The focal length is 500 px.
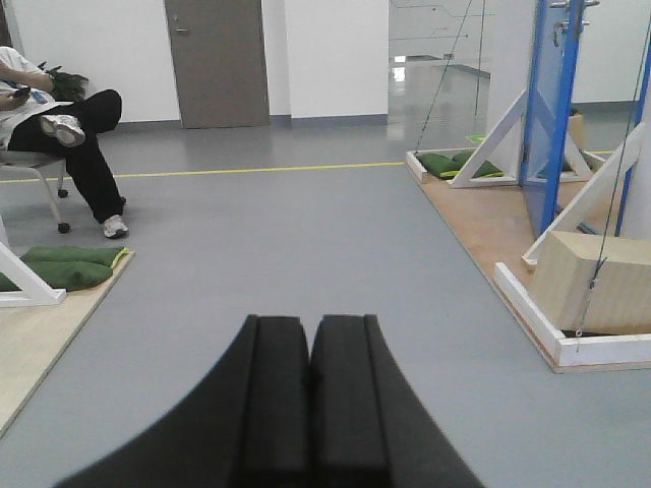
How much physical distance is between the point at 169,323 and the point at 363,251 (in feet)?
3.000

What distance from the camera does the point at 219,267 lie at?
220.6 centimetres

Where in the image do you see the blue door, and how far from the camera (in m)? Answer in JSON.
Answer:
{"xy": [549, 102], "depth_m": 2.141}

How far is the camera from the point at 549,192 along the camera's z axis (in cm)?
206.5

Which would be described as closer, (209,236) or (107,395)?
(107,395)

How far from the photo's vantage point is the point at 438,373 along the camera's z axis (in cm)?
148.8

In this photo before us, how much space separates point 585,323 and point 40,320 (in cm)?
180.7

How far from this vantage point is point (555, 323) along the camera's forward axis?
1.513m

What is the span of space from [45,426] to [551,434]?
1.307m

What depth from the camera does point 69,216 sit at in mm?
2920

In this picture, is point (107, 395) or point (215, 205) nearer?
point (107, 395)

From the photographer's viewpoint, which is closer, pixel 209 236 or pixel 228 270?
pixel 228 270

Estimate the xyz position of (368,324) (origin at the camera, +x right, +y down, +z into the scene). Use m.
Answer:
(0.014, 0.026, 0.128)

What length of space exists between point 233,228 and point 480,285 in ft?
4.182

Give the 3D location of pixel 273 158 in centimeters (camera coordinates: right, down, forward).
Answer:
(-31.6, -51.0, 396.1)

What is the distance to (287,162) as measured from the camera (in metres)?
3.806

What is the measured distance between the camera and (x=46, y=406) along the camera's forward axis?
4.687 ft

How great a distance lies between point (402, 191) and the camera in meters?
3.052
